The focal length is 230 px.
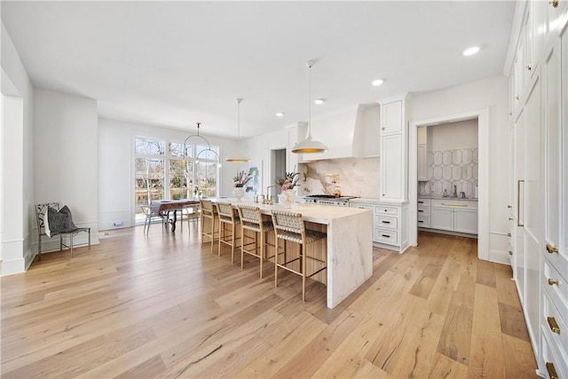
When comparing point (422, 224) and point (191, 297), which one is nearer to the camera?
point (191, 297)

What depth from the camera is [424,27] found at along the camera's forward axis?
88.6 inches

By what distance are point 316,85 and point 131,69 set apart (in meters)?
2.66

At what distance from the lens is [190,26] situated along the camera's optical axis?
7.30 feet

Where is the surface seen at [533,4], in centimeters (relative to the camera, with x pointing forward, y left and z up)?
(161, -178, 132)

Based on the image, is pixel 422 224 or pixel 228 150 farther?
pixel 228 150

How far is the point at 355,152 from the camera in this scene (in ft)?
15.3

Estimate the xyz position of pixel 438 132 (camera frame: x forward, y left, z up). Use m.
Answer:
(5.35, -3.68, 1.35)

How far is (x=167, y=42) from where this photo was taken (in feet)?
8.11

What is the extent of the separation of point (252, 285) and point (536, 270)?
7.89ft

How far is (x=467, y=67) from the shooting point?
3045 millimetres

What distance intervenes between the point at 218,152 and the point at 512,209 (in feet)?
24.0

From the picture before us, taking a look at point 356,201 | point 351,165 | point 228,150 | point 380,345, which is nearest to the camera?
point 380,345

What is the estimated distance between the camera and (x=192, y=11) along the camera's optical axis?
79.9 inches

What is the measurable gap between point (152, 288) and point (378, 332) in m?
2.36

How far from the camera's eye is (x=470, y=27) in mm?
2256

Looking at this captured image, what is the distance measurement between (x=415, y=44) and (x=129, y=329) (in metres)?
3.96

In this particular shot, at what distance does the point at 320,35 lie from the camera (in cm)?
235

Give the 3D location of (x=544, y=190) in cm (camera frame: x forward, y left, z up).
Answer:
(129, -149, -1)

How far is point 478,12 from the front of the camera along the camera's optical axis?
2068mm

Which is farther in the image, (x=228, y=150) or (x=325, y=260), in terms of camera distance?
(x=228, y=150)

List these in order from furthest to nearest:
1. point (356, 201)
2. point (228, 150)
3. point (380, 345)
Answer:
point (228, 150) → point (356, 201) → point (380, 345)

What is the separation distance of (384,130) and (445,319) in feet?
10.5
